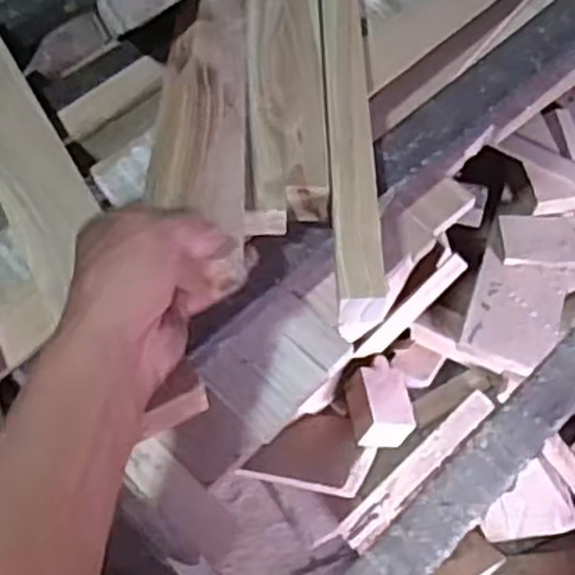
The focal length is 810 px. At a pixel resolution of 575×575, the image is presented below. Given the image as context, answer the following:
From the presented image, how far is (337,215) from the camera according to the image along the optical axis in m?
0.58

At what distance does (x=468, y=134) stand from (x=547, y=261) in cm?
62.3

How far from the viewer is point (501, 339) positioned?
1.24 metres

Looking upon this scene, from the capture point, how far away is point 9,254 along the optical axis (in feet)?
2.01

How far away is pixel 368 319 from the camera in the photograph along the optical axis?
1251mm

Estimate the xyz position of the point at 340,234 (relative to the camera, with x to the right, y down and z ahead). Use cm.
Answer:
(3.8, -3.8, 57.6)

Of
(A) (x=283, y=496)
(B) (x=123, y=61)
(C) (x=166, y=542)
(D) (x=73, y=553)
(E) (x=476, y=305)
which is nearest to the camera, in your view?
(D) (x=73, y=553)

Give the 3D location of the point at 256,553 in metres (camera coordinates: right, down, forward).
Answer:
(-0.049, 0.441, 1.366)

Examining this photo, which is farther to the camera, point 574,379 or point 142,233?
point 574,379

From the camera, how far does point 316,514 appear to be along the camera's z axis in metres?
1.33

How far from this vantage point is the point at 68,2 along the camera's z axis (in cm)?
78.7

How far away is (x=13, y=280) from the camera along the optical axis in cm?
60.5

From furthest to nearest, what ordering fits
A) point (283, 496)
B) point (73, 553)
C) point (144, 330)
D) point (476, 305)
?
point (283, 496)
point (476, 305)
point (144, 330)
point (73, 553)

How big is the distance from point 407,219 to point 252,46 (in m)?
0.21

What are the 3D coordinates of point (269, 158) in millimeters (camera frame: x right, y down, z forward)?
(-13, -98, 608)

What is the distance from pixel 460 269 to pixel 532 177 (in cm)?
22.3

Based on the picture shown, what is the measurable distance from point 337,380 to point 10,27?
76.7 centimetres

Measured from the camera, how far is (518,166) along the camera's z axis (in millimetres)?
1331

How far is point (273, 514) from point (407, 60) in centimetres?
87.5

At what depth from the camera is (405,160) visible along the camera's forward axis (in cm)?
69.5

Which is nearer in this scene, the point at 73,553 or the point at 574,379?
the point at 73,553

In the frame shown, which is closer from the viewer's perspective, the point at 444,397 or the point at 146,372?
the point at 146,372

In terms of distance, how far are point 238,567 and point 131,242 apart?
105.5cm
